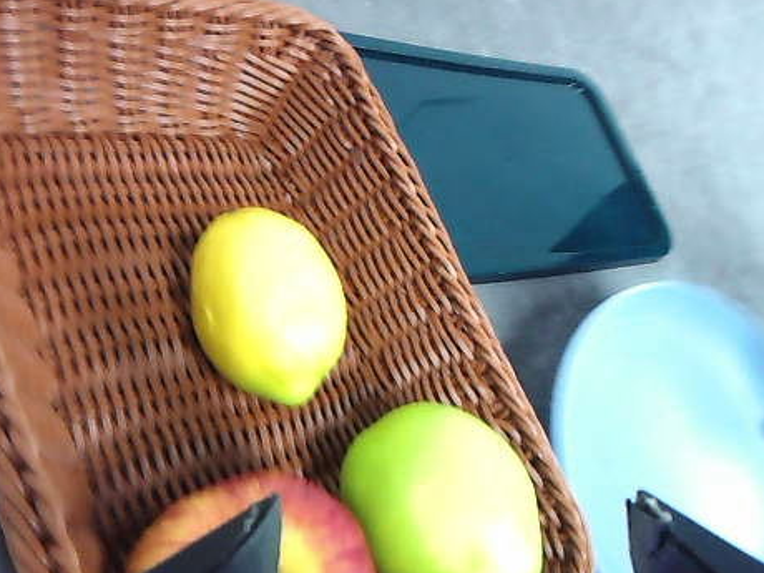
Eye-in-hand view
[request] Which object is closer to the gripper's fingertips, the round green apple or the flat black rectangular tray located at [520, 166]?
[reply] The round green apple
[request] When the flat black rectangular tray located at [520, 166] is the comparison point, does the bright yellow oval lemon sit closer to the camera or farther from it?
[reply] Closer
[request] To reach the round green apple, does the bright yellow oval lemon need to go left or right, judging by the image?
[reply] Right
